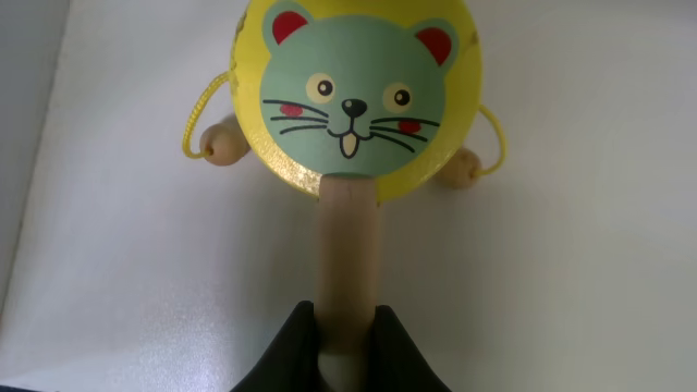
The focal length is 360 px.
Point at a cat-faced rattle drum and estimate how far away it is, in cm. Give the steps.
Location: (352, 75)
Edges: (238, 25), (427, 179)
Apparent size = sqrt((427 - 238)^2 + (179 - 25)^2) = 244 px
True size ≈ 5.5 cm
Distance from the camera = focal length * true size / apparent size = 360 * 5.5 / 244 = 8.1 cm
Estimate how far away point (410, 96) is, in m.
0.08
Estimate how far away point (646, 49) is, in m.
0.12
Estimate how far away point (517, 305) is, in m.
0.11
